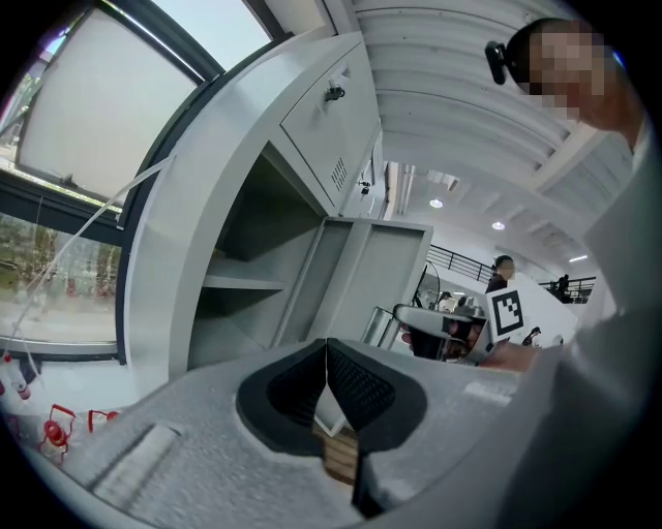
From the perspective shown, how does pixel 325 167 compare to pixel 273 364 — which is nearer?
pixel 273 364

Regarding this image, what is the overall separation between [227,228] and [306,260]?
38.6 centimetres

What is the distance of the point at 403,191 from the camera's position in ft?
16.490

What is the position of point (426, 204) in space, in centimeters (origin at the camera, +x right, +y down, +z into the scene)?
(383.5, -233.3, 537.6)

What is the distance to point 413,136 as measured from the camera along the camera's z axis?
51.98 inches

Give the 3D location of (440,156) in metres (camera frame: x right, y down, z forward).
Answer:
(1.137, -1.098, 1.221)

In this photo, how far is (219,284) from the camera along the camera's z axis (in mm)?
228

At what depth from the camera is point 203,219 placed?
13.7cm

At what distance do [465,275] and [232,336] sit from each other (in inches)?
290.69

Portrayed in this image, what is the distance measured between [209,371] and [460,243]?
23.374 feet

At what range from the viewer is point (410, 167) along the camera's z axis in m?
3.954

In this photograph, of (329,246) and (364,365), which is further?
(329,246)

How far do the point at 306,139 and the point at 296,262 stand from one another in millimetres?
294

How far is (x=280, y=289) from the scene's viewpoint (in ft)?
1.393

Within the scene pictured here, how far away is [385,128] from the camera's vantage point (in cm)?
140.6

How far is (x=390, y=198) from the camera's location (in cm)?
561.6

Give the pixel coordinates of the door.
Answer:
(367, 276)
